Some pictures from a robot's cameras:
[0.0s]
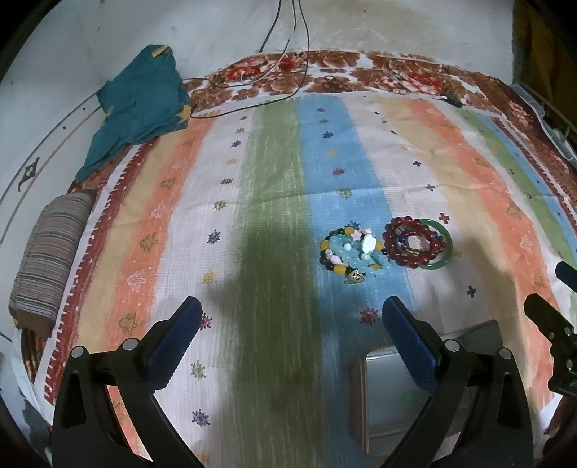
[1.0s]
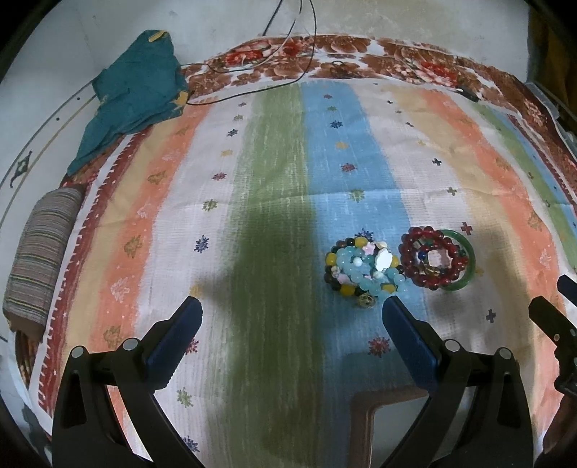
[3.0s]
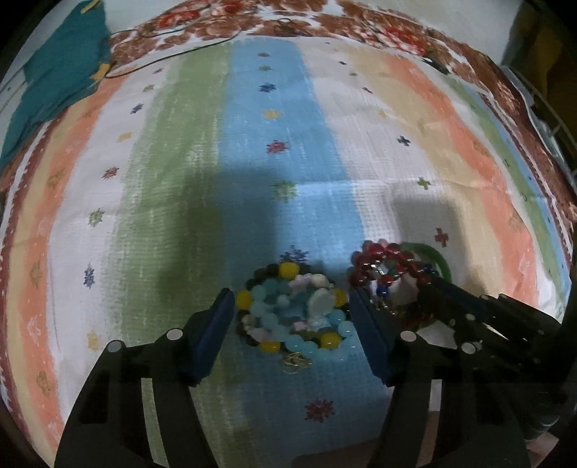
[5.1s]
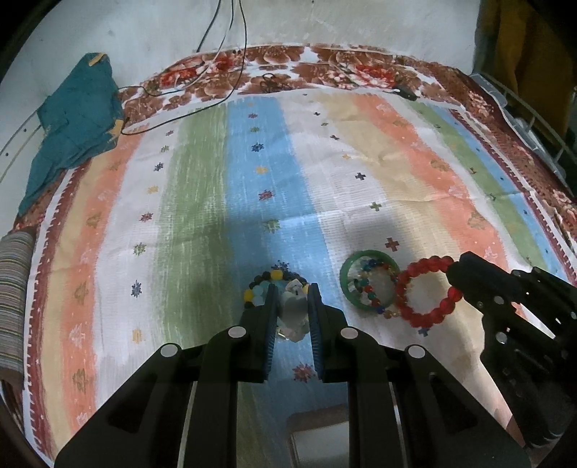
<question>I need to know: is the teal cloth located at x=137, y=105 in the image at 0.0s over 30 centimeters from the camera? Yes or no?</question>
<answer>Yes.</answer>
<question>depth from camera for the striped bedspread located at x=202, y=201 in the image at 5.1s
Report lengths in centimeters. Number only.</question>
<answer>29.9</answer>
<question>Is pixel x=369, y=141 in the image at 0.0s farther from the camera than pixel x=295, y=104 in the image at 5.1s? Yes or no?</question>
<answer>No.</answer>
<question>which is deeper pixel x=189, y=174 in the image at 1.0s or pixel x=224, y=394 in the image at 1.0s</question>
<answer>pixel x=189, y=174 in the image at 1.0s</answer>
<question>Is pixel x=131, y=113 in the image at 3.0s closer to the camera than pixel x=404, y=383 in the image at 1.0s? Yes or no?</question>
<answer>No.</answer>
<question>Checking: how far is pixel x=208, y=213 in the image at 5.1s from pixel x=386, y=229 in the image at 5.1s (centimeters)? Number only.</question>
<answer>23.7</answer>
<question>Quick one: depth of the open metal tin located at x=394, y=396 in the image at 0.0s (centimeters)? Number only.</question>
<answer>15.9</answer>
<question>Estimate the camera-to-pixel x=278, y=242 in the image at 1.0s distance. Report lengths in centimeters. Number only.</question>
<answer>24.2</answer>
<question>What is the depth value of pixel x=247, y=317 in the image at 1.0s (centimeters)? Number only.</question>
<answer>20.0</answer>
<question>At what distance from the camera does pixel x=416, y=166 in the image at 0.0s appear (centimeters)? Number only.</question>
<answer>32.9</answer>
